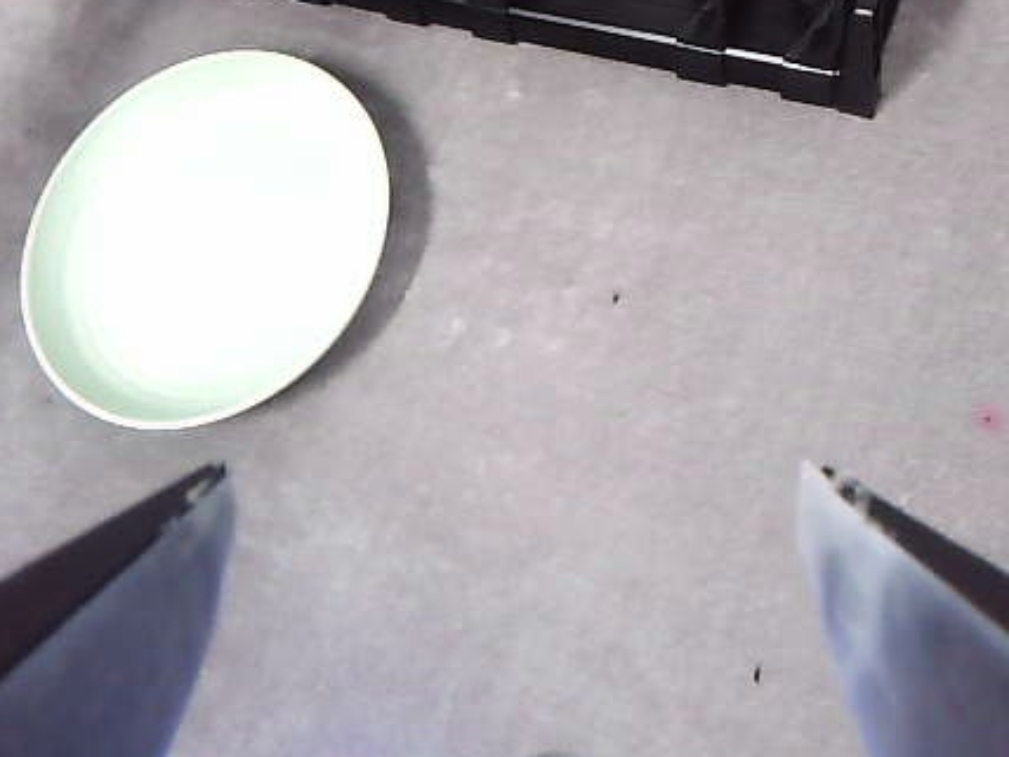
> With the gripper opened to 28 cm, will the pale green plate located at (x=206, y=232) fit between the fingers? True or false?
True
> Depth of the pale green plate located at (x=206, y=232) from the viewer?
The pale green plate located at (x=206, y=232) sits about 55 cm away.
